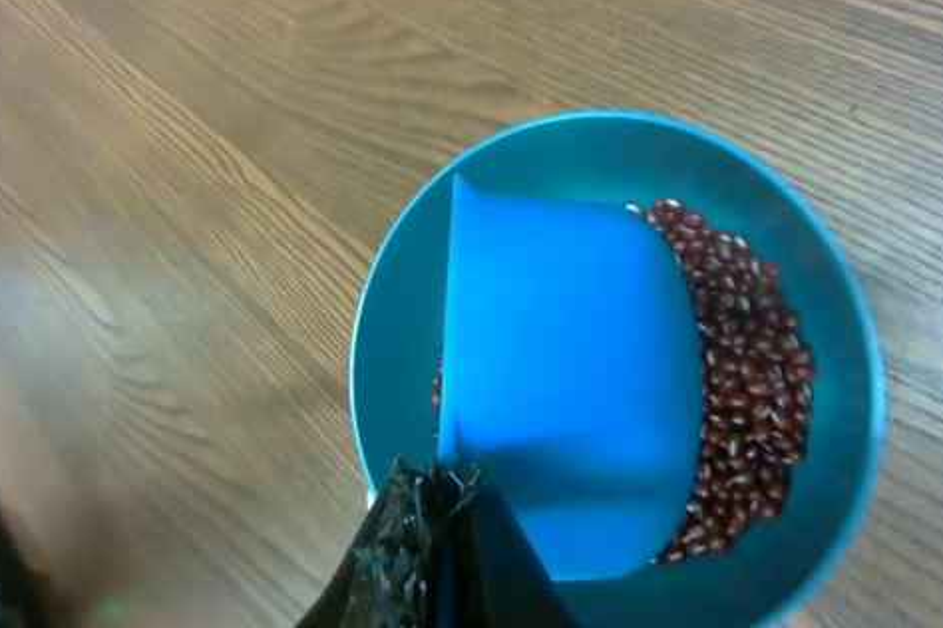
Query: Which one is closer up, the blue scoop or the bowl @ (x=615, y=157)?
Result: The blue scoop
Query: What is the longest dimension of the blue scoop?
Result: 0.071 m
